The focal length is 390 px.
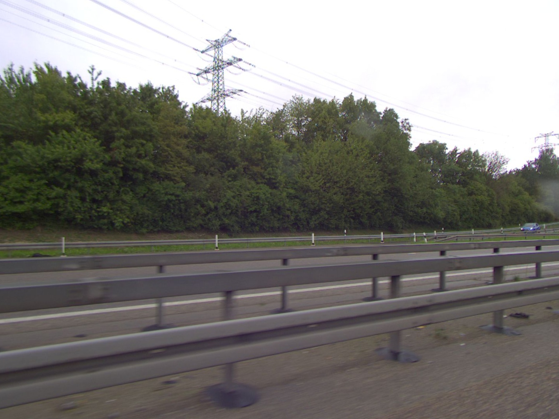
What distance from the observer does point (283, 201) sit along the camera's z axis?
38.9 m

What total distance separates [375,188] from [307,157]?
8494 millimetres

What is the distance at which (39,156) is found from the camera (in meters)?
25.8

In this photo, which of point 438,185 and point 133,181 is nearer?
point 133,181

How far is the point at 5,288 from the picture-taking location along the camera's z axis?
339 inches

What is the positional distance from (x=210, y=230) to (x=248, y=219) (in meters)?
4.00

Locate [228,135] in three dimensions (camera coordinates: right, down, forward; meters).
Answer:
(-4.99, -7.00, 38.11)

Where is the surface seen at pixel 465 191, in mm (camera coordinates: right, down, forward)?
(32428, -2994, 68226)

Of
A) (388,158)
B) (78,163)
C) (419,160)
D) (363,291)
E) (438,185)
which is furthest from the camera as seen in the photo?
(438,185)

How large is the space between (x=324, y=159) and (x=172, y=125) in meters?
16.5

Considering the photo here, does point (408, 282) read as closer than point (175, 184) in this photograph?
Yes

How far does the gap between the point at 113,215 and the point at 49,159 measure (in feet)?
18.2

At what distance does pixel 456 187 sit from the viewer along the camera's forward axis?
66.9m

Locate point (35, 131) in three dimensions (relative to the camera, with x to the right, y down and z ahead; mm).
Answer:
(-17054, -5249, 26592)

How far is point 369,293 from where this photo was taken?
23.7ft

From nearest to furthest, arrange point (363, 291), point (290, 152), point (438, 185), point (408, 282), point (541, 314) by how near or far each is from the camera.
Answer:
point (541, 314) < point (363, 291) < point (408, 282) < point (290, 152) < point (438, 185)

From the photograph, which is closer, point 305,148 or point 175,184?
point 175,184

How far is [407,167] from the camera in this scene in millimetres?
48061

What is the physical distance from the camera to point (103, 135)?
2929 cm

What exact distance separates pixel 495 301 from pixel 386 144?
45.2 m

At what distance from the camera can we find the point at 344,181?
45.9 m

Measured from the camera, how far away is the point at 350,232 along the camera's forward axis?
4583cm

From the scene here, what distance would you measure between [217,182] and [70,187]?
40.6 feet
